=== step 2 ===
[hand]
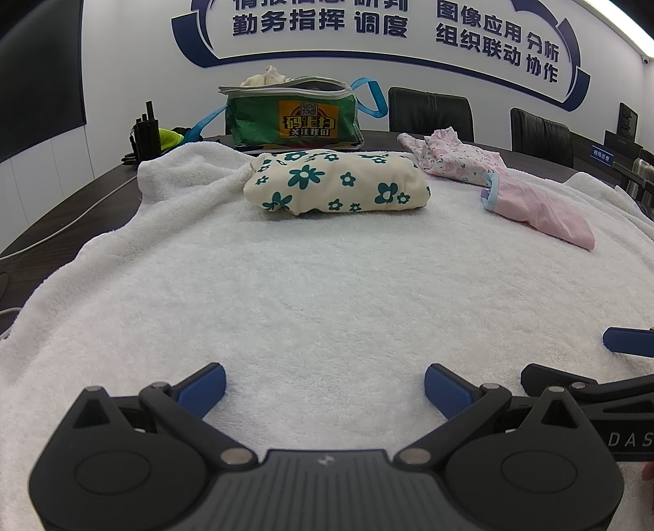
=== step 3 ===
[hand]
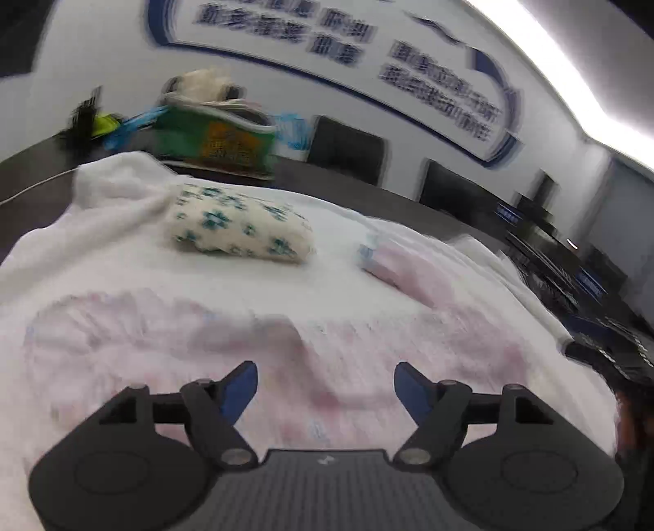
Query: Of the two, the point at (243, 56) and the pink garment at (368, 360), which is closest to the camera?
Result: the pink garment at (368, 360)
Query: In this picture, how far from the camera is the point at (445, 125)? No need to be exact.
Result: roughly 250 centimeters
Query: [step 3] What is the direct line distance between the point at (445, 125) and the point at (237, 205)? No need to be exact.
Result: roughly 296 centimeters
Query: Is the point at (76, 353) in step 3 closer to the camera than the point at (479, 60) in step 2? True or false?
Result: true
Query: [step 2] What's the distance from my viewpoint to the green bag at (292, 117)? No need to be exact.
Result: roughly 53 centimeters
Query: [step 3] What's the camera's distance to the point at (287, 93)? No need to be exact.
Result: roughly 206 centimeters
